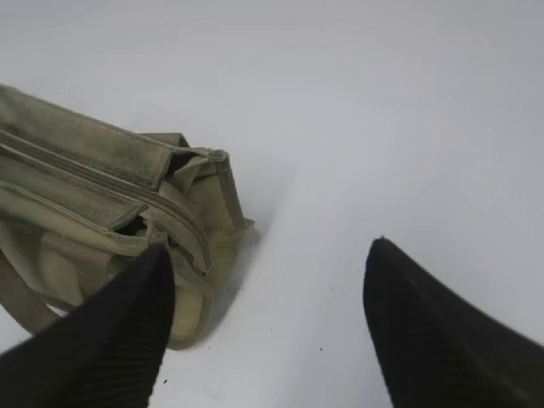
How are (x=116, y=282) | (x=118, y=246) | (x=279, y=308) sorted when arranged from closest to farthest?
(x=116, y=282)
(x=118, y=246)
(x=279, y=308)

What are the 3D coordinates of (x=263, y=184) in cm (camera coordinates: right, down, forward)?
(-1.1, -0.5, 41.9)

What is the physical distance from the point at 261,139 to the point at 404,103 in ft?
0.538

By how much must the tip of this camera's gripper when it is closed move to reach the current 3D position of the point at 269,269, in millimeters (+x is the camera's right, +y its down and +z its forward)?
(-3, 46, 251)

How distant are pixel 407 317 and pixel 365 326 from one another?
0.270m

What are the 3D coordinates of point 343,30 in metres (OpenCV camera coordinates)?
(0.089, -0.201, 0.533)

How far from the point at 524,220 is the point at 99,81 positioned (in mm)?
482

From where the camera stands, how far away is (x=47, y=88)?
50.1 cm

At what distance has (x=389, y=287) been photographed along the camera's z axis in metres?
0.099

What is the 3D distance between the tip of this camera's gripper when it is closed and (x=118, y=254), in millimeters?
149

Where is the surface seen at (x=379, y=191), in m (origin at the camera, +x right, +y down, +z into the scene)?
(0.103, 0.003, 0.408)

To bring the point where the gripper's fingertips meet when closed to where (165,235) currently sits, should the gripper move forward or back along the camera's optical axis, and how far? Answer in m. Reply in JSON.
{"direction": "forward", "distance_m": 0.127}

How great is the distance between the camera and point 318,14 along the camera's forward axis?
55.2 cm

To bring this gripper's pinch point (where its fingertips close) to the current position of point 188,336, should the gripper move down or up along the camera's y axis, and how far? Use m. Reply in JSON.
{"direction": "down", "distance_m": 0.085}

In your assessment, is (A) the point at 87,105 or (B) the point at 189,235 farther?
(A) the point at 87,105

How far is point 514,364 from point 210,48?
51.7 centimetres

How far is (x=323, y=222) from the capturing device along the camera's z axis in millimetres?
394

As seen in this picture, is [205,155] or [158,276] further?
[205,155]

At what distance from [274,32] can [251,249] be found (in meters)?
0.299

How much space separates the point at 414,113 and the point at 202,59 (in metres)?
0.260

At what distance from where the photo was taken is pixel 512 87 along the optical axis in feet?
1.535

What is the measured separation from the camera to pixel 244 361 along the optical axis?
333 mm

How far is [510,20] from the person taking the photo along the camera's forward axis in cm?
52.5

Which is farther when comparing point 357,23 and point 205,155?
point 357,23

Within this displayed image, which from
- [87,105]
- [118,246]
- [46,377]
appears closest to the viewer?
[46,377]

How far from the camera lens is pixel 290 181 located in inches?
16.52

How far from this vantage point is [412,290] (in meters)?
0.090
